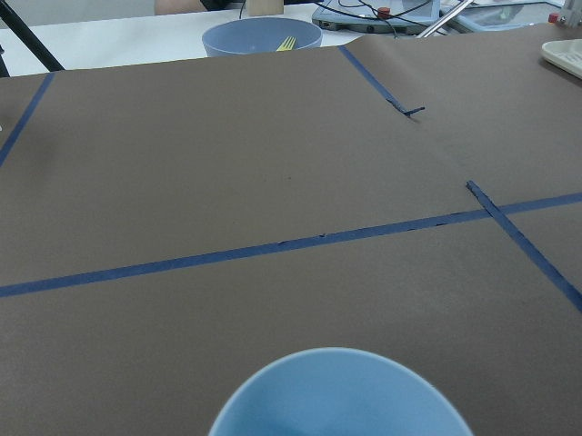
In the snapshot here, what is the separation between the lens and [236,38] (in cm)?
74.0

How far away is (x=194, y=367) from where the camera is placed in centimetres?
22.9

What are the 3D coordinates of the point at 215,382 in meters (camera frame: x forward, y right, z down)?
(0.222, -0.040, 0.085)

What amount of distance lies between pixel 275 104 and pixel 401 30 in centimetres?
62.6

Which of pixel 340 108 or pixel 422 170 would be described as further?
pixel 340 108

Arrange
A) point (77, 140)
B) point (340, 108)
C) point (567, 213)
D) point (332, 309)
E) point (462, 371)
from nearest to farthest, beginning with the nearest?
point (462, 371)
point (332, 309)
point (567, 213)
point (77, 140)
point (340, 108)

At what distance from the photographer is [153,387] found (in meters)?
0.22

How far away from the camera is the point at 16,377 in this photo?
0.744ft

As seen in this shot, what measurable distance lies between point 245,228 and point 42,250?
145 mm

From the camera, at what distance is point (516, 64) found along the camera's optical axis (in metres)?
0.55

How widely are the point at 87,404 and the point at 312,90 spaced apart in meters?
0.40

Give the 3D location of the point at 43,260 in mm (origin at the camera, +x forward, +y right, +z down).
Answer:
(294, -173, 28)

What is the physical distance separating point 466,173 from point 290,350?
22.7 centimetres

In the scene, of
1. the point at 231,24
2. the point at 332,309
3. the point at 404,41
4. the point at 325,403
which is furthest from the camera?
the point at 231,24

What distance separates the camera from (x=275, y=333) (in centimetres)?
24.4

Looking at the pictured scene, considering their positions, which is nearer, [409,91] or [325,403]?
[325,403]

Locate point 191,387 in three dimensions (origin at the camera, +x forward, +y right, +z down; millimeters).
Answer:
(220, -52, 87)

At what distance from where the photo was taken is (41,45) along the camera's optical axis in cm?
72.9

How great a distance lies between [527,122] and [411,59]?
200mm

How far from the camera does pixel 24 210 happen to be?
33.8 centimetres

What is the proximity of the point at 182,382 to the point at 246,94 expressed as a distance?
360 mm

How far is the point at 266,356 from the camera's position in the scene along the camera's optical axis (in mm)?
233

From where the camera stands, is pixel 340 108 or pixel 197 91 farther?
pixel 197 91
